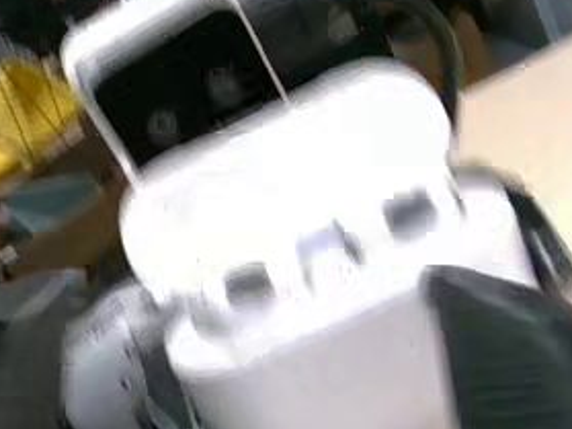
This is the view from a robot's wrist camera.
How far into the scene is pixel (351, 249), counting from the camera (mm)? 109mm.
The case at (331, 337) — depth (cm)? 10.4cm.
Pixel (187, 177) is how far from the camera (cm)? 12.6cm.
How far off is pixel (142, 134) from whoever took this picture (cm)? 20.0cm.
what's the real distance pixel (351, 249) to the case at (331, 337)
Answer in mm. 12mm.
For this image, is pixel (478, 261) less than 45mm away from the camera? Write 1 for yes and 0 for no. 0
